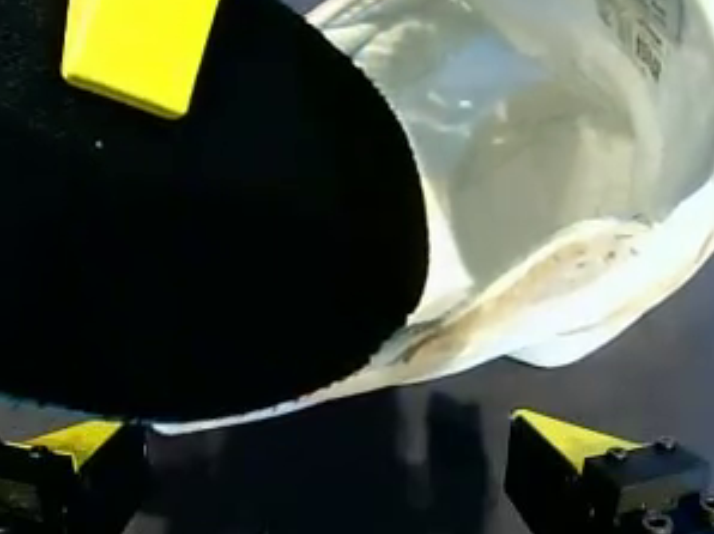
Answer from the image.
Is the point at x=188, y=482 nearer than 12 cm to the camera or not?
No
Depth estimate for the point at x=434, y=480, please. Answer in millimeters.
Around 181 mm
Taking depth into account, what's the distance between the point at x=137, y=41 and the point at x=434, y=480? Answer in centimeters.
Around 17.6 cm
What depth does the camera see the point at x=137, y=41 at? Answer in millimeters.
Around 57 mm
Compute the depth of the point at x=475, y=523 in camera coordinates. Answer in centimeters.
Around 17.7 cm
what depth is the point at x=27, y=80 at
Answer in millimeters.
Around 48 mm
